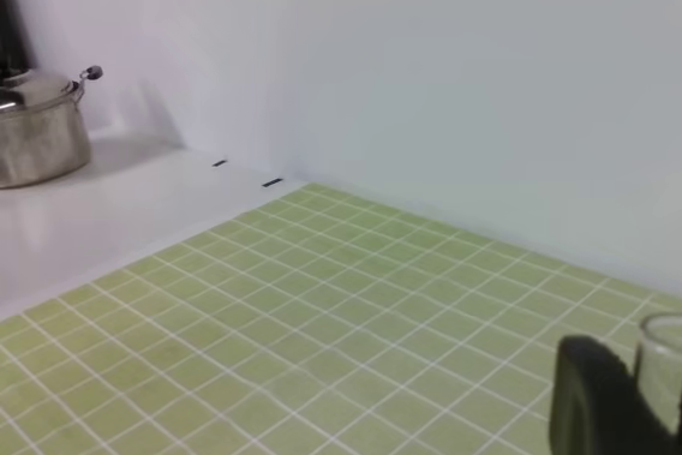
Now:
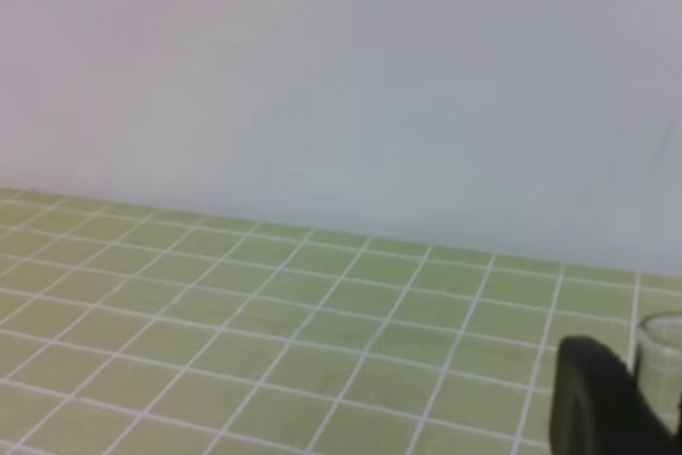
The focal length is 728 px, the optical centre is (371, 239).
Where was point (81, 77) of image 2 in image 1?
[526, 156]
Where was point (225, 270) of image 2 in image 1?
[629, 331]
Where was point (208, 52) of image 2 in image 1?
[640, 153]
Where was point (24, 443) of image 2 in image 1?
[499, 436]
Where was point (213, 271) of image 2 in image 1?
[619, 330]
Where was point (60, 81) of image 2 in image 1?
[509, 156]
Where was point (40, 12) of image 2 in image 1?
[506, 106]
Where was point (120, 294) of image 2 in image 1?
[548, 335]
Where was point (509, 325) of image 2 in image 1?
out of view
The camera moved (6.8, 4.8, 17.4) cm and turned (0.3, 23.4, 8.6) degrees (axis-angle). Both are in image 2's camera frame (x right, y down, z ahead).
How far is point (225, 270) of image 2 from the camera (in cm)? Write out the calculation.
In image 1: (629, 331)
Lens distortion: small
Without the rotation = (629, 331) rotated by (-0.3, -23.4, -8.6) degrees = (333, 314)
Parallax in x = 333 - 225 = 108 px
Pixels from centre = 333 - 371 = -38 px
Depth = (focal length * move right - pixels from centre * move ahead) / parallax = (728 * 6.8 - (-38) * 17.4) / 108 = (4950.4 - (-661.2)) / 108 = 5611.6 / 108 = 52.0 cm
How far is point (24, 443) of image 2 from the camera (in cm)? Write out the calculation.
In image 1: (499, 436)
Lens distortion: small
Without the rotation = (499, 436) rotated by (-0.3, -23.4, -8.6) degrees = (227, 442)
Parallax in x = 227 - 24 = 203 px
Pixels from centre = 227 - 371 = -144 px
Depth = (focal length * move right - pixels from centre * move ahead) / parallax = (728 * 6.8 - (-144) * 17.4) / 203 = (4950.4 - (-2505.6)) / 203 = 7456 / 203 = 36.7 cm
